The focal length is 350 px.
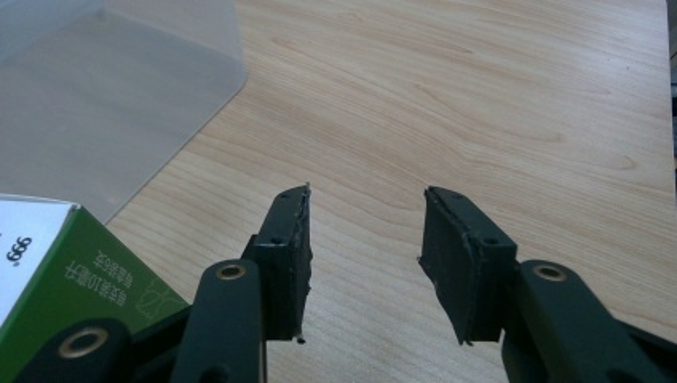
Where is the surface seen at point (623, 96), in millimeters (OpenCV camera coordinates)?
(198, -65, 238)

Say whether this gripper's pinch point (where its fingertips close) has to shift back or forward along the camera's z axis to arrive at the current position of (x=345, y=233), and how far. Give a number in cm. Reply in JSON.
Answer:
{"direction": "forward", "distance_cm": 6.3}

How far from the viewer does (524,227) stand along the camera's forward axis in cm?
17.9

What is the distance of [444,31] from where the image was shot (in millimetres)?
278

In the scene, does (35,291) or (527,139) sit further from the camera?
(527,139)

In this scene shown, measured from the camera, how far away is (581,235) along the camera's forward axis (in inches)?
6.99

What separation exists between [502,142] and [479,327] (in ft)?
0.542

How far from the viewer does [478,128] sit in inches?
8.58

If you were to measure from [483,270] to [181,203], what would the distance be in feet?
0.522

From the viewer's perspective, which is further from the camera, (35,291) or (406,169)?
(406,169)

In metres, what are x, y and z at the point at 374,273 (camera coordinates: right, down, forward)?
(0.017, 0.039, 0.164)

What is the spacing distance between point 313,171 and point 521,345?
145mm

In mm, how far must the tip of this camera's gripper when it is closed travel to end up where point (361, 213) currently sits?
70

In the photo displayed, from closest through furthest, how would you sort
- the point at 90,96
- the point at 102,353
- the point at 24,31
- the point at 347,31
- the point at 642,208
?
the point at 102,353 → the point at 24,31 → the point at 90,96 → the point at 642,208 → the point at 347,31

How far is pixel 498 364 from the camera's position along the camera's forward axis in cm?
14.3

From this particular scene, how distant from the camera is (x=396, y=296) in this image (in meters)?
0.158

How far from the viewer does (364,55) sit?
10.14 inches

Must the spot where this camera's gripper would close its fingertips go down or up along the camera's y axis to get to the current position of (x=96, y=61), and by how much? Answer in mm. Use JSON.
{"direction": "up", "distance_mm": 58}

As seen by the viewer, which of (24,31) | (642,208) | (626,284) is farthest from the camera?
(642,208)

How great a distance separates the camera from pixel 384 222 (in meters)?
0.179

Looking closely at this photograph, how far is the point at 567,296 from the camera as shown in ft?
0.198

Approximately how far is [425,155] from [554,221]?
0.076 meters

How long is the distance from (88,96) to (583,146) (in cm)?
26.3

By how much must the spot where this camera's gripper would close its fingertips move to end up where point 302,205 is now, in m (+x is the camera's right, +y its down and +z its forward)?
(-0.018, -0.003, -0.018)

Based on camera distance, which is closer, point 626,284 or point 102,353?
point 102,353

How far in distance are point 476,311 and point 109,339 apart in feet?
0.222

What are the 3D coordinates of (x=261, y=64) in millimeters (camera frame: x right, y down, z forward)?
(-55, -91, 249)
